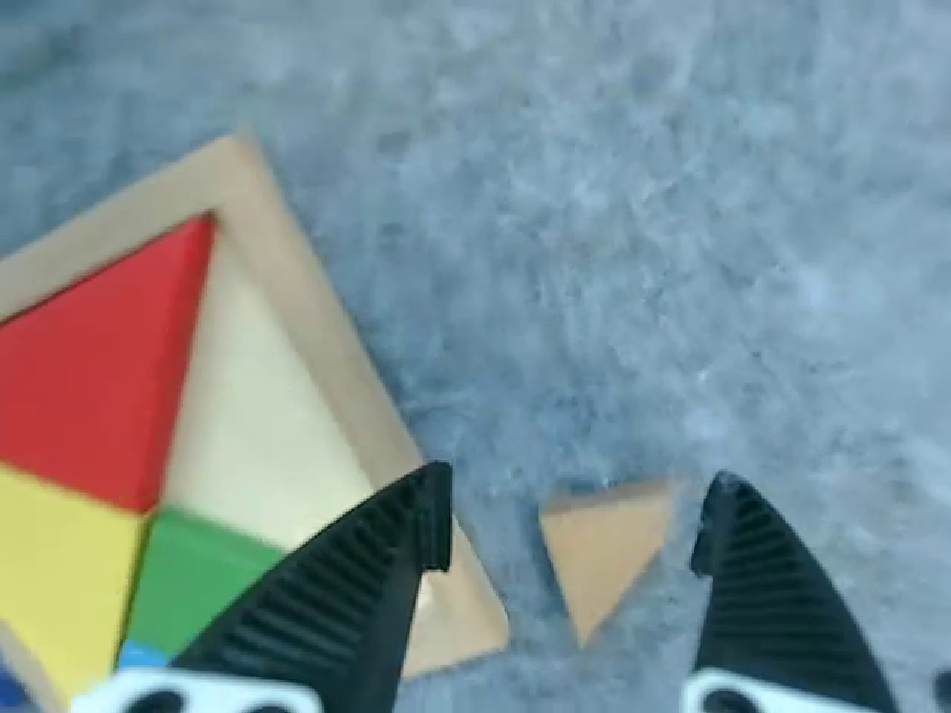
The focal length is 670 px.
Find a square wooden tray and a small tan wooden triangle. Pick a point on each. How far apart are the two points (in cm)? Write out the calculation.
Square wooden tray: pixel (320, 358), depth ~ 13.9 cm
Small tan wooden triangle: pixel (602, 554), depth ~ 14.8 cm
Difference in the image plane ~ 7.4 cm
Depth difference = 14.8 - 13.9 = 0.9 cm
Straight-line distance = sqrt(difference in the image plane**2 + depth difference**2) = sqrt(7.4**2 + 0.9**2) = 7.5 cm
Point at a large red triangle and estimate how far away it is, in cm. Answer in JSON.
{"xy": [89, 373], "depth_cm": 14.3}
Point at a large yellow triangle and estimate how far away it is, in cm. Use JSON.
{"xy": [52, 596], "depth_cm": 16.3}
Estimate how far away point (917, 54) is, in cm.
11.5
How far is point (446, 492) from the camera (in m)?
0.121
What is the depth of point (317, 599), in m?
0.091
